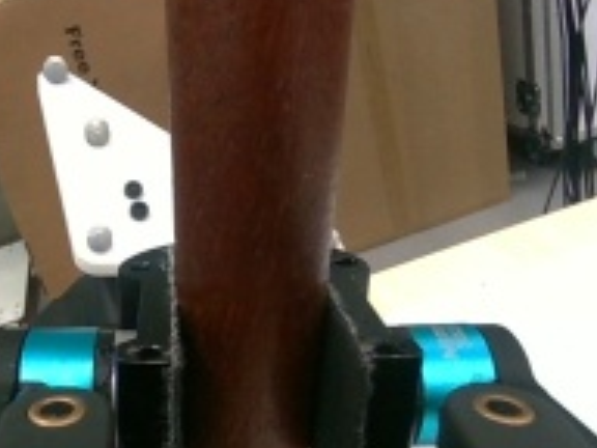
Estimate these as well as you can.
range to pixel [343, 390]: 0.3 feet.
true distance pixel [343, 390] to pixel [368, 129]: 6.2 feet.
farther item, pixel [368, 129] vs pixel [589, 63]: Pixel [368, 129].
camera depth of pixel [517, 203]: 7.2 feet.
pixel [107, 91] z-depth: 5.8 feet.
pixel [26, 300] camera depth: 6.6 feet.
